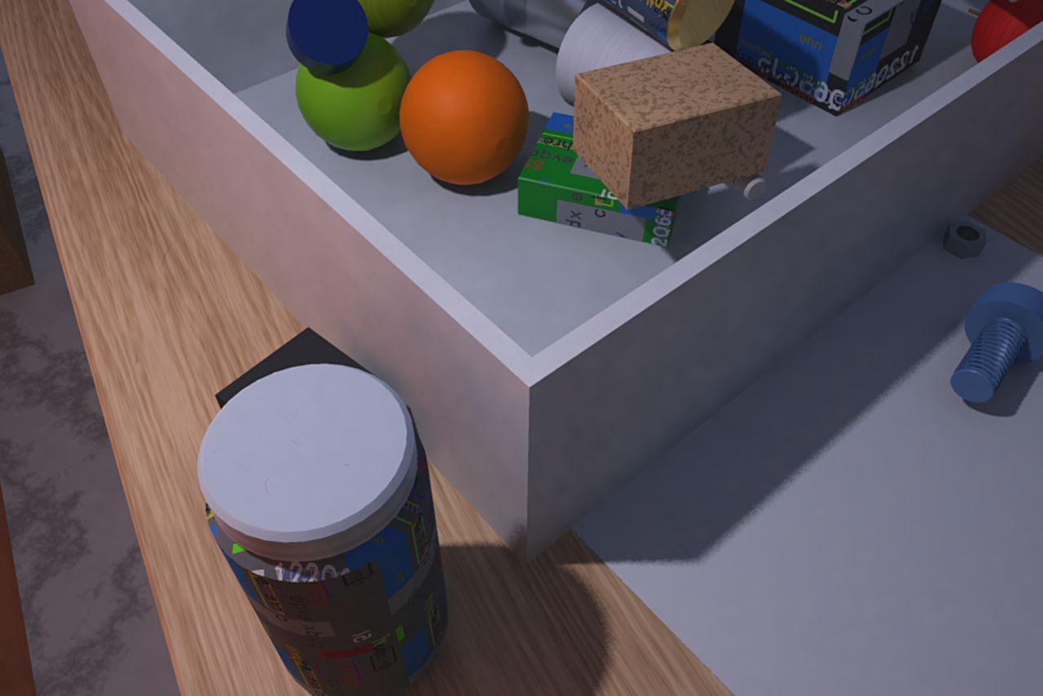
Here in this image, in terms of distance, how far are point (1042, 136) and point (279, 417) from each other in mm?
493

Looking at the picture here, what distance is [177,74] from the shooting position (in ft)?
1.293

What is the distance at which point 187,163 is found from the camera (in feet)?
1.519

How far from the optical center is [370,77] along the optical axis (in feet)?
1.607

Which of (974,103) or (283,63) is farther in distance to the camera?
(283,63)

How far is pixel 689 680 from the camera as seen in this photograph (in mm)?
327

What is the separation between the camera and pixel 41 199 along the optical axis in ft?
5.083

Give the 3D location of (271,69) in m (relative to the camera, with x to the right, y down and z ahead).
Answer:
(-0.173, -0.192, 0.590)

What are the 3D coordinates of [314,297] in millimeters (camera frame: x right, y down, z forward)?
(-98, -24, 403)

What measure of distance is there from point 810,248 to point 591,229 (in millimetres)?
154

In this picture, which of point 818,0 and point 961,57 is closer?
point 818,0

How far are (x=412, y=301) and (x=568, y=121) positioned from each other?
0.249m

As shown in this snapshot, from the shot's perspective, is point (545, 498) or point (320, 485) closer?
point (320, 485)

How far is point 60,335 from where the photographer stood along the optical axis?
1.334 metres

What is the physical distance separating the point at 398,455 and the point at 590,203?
0.270m

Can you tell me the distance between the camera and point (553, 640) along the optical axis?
0.337 m

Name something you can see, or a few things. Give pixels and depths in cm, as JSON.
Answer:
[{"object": "cylinder", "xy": [327, 33], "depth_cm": 46.2}, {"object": "nut", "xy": [964, 240], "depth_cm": 47.6}]

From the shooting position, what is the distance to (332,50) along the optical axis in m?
0.463
